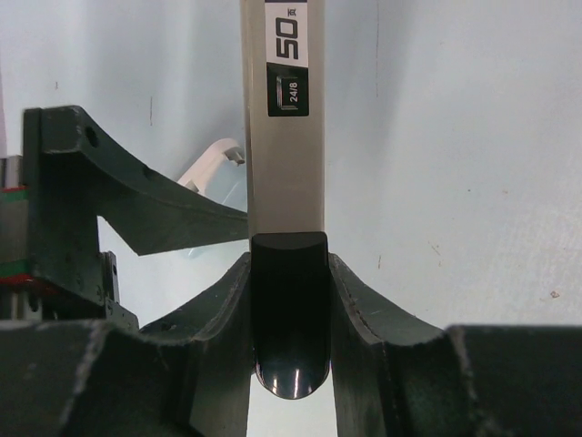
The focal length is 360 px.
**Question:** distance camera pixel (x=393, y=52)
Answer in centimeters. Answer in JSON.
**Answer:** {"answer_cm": 22.0}

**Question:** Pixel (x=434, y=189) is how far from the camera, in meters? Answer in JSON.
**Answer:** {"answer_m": 0.226}

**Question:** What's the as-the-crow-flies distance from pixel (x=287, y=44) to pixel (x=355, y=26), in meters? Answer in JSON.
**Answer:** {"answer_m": 0.146}

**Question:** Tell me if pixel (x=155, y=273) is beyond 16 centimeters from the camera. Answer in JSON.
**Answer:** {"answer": true}

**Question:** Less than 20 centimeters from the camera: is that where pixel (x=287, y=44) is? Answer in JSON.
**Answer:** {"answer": true}

